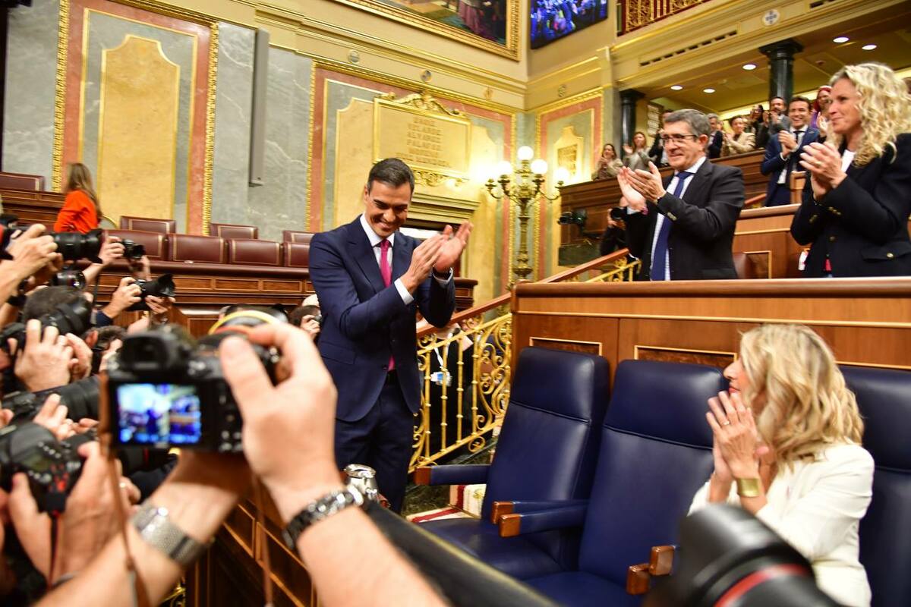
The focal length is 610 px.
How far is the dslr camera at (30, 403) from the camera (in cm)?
94.5
